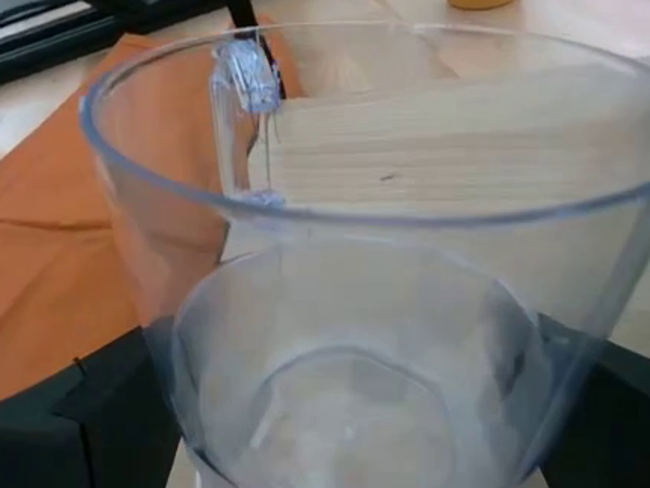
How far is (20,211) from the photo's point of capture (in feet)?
0.889

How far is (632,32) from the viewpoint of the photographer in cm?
28.4

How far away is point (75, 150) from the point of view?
0.989 ft

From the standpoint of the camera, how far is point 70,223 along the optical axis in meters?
0.254

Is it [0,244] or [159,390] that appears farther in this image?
[0,244]

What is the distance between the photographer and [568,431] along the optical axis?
82 mm

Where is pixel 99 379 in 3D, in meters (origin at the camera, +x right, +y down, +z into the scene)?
(-0.032, 0.019, 0.067)

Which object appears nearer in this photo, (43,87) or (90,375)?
(90,375)

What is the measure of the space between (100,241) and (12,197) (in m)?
0.088

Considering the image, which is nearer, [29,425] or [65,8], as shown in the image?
[29,425]

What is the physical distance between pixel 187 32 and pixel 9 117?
16.8 centimetres

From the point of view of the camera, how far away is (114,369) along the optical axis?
7.0 centimetres

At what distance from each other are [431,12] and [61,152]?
0.271m

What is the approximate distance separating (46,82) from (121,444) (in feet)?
1.405

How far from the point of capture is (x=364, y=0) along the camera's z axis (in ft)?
1.258

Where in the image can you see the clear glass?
[394,265]

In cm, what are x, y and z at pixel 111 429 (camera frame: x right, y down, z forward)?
(-2.8, 2.5, 6.3)

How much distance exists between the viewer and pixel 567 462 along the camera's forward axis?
3.23 inches
